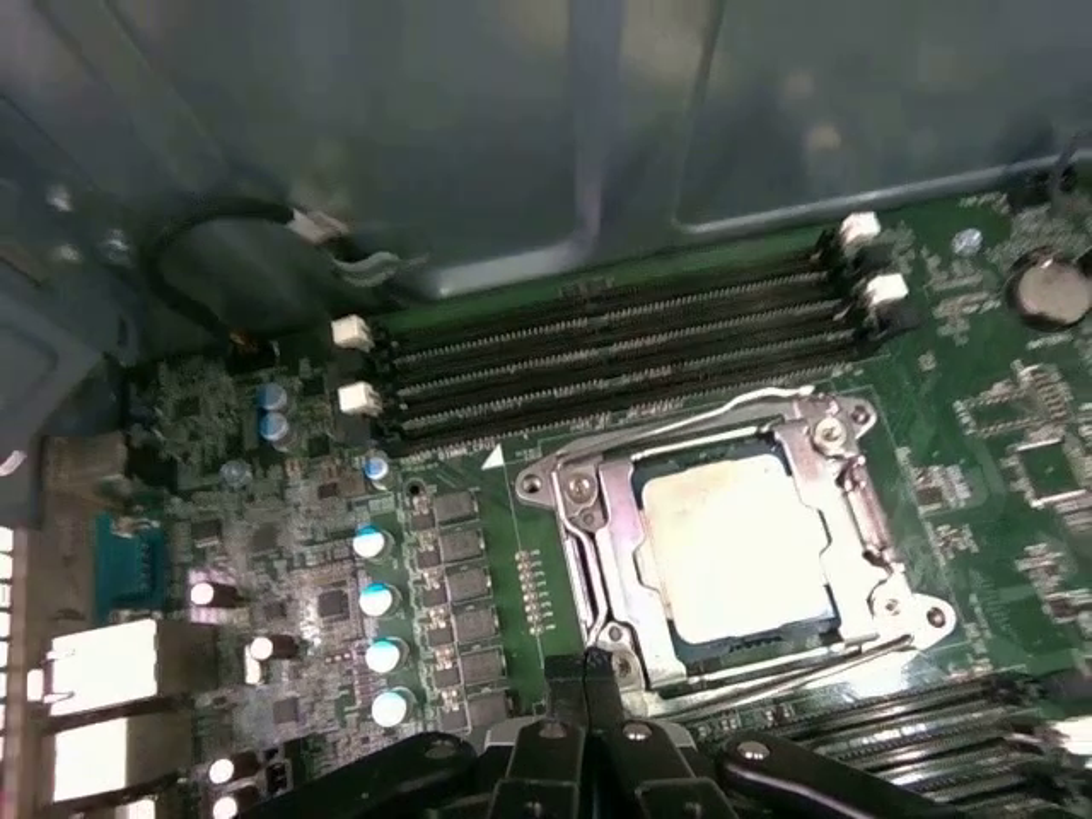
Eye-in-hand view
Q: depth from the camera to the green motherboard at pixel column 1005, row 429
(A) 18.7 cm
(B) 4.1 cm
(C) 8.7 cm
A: (A)
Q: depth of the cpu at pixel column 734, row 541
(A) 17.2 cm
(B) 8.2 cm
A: (A)
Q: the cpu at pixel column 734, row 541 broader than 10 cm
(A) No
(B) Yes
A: (A)
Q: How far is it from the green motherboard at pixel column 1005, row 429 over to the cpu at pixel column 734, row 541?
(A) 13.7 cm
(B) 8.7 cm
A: (B)
